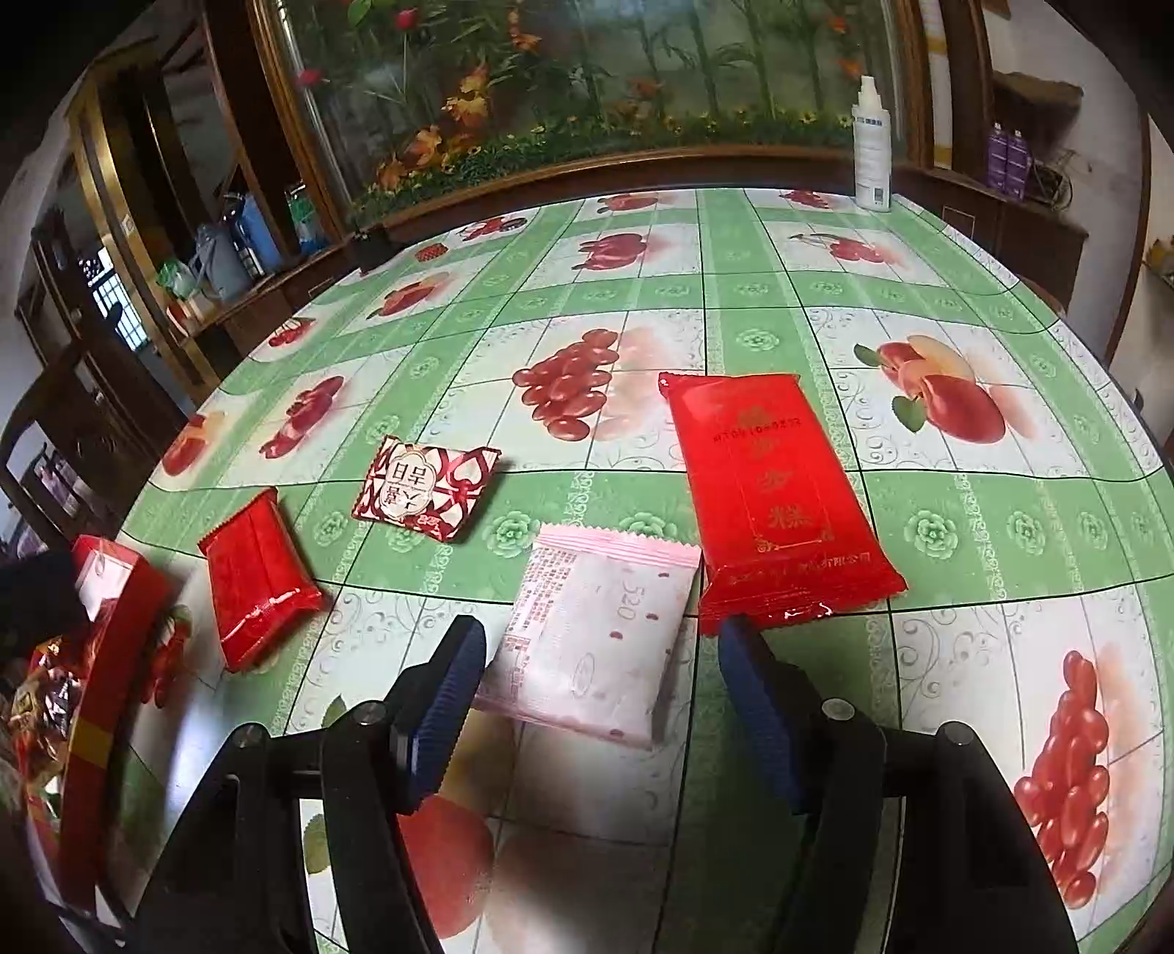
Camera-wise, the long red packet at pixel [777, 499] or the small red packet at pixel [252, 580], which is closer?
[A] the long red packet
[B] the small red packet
A
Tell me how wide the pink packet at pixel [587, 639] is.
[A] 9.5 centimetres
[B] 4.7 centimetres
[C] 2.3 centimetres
B
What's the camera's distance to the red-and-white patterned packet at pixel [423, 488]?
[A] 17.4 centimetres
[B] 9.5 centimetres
A
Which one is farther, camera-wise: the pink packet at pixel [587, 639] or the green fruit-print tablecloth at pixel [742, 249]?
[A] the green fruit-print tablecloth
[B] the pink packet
A
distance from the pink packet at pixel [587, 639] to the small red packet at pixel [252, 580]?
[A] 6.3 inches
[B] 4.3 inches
A
